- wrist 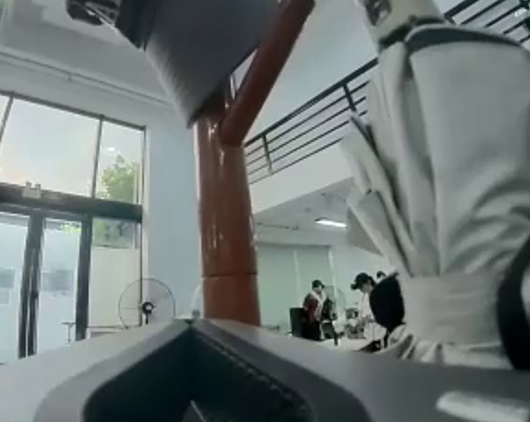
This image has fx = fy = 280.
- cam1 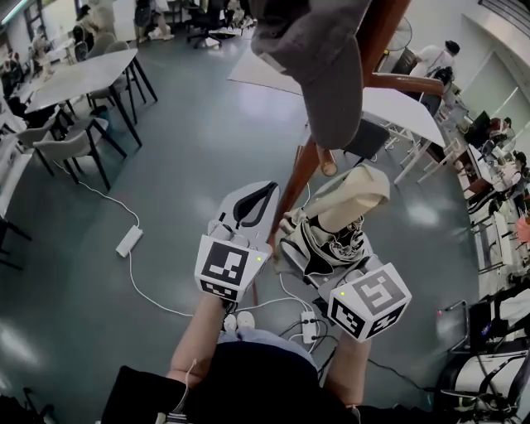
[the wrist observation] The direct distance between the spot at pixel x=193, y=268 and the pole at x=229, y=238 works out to 4.33 m.
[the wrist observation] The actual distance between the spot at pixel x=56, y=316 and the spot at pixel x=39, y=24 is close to 4.33 m.
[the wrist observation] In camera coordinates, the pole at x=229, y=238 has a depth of 0.14 m.
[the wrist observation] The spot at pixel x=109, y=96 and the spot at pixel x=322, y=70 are 3.44 m apart.
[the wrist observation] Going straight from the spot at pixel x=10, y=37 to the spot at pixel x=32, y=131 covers 1.55 m.
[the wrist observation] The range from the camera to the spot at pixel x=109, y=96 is 3.94 m.
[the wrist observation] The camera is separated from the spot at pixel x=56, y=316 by 2.75 m.
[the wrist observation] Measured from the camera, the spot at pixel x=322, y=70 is 3.88 m away.
